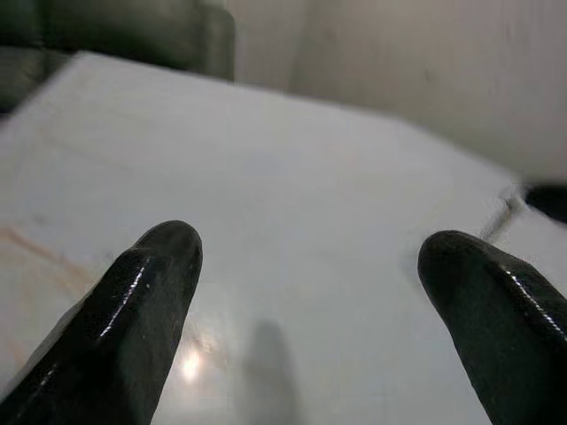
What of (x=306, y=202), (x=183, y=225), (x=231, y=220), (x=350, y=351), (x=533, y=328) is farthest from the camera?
(x=306, y=202)

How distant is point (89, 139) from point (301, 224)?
0.731 ft

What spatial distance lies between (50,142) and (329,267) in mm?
269

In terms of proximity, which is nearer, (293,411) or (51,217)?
(293,411)

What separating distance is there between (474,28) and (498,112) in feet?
0.75

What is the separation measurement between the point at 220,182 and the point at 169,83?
0.41 meters

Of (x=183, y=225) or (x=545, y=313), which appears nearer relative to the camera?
(x=545, y=313)

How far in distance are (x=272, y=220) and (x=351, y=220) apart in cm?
7.6

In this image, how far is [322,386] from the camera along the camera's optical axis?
160 millimetres

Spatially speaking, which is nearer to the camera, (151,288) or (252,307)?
(151,288)

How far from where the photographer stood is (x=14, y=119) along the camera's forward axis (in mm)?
336

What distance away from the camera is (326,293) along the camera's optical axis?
21.8cm

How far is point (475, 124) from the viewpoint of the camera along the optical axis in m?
0.91

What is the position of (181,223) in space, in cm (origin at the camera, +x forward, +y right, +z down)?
(10.1, -3.1, 0.3)

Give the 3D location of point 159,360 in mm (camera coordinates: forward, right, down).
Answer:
(74, -27, 31)

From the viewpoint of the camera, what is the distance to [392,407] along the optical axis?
158mm

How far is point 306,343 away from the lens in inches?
7.10

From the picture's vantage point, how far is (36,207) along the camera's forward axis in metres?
0.22

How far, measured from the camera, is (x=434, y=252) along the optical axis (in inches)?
3.77

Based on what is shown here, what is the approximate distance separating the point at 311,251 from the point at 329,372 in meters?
0.10

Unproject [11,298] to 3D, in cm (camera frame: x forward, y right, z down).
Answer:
(16.1, -12.8, 4.0)

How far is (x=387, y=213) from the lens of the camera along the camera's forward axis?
34.9cm

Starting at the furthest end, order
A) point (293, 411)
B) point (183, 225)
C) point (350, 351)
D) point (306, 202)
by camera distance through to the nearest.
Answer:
point (306, 202)
point (350, 351)
point (293, 411)
point (183, 225)
